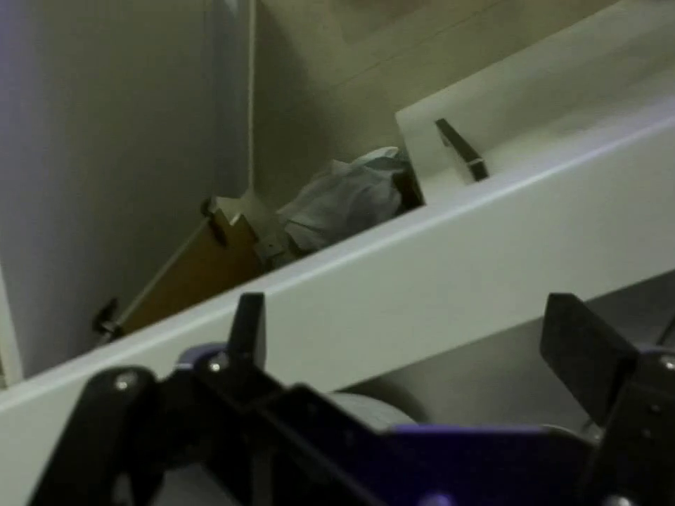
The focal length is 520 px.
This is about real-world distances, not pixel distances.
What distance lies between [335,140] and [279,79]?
0.626 feet

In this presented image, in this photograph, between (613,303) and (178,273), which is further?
(178,273)

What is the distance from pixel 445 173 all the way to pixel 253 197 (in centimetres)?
80.4

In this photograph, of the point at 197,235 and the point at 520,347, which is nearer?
the point at 520,347

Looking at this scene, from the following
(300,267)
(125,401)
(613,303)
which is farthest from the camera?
(613,303)

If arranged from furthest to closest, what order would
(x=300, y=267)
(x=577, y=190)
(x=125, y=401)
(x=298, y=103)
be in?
(x=298, y=103) > (x=300, y=267) > (x=577, y=190) > (x=125, y=401)

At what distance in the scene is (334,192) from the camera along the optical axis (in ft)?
3.768

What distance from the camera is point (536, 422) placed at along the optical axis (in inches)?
23.82

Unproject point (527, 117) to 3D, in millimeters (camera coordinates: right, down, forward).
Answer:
(225, -161, 629)

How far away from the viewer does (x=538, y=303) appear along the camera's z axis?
383 millimetres

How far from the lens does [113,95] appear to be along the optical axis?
66.2cm

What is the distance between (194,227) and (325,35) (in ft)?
1.700

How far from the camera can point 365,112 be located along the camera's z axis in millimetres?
1217

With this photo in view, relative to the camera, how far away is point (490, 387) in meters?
0.588

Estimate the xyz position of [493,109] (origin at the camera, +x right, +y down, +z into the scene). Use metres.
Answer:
(0.222, -0.207, 0.759)

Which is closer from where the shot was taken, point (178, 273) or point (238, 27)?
point (178, 273)

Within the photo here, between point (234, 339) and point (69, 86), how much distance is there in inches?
21.45

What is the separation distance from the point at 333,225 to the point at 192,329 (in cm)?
76.9

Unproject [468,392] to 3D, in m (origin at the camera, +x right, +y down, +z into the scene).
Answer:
(0.147, 0.157, 0.591)

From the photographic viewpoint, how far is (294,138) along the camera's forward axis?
125.0 cm

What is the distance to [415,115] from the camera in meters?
1.036

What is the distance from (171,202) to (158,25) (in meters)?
0.295

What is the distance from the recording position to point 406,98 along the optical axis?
1199 mm
